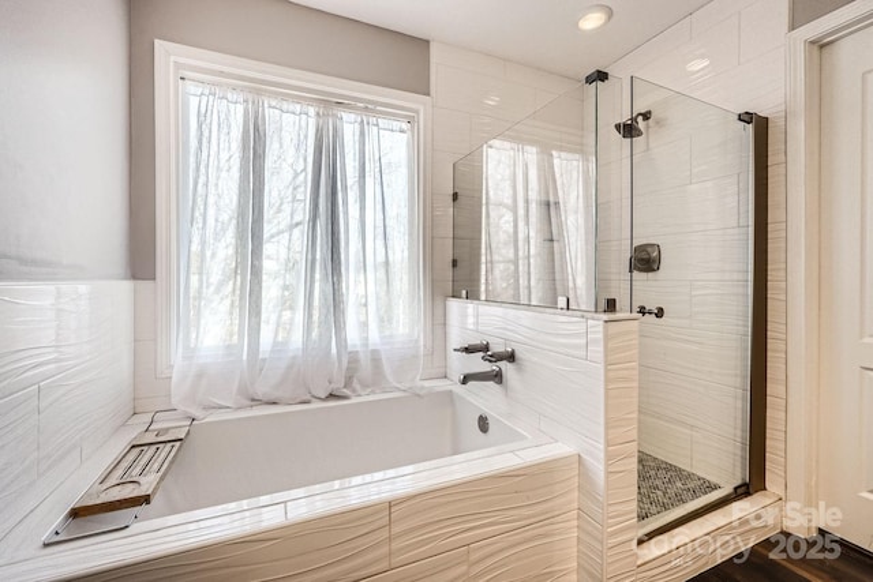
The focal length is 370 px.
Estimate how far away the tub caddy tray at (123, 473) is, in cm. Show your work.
Endpoints: (69, 516), (189, 426)
Real span ≈ 42.4 cm
Span in the image = √((189 - 69)² + (516 - 426)²) = 150 px
Distance from the camera = focal length × real span / span in the image = 370 × 42.4 / 150 = 104.6 cm
